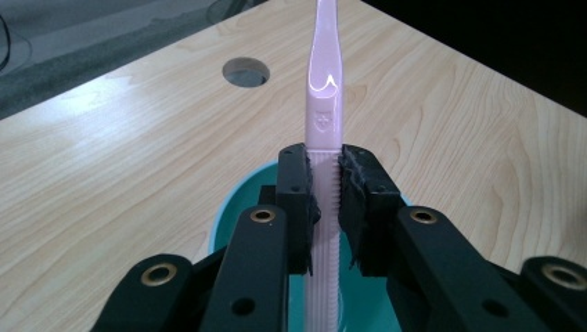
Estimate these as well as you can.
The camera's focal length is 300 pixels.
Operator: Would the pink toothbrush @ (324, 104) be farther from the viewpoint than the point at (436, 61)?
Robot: No
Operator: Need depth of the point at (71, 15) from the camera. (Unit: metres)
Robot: 1.275 metres
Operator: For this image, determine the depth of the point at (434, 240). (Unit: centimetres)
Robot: 6.4 centimetres
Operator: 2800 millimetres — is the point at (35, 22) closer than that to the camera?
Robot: Yes
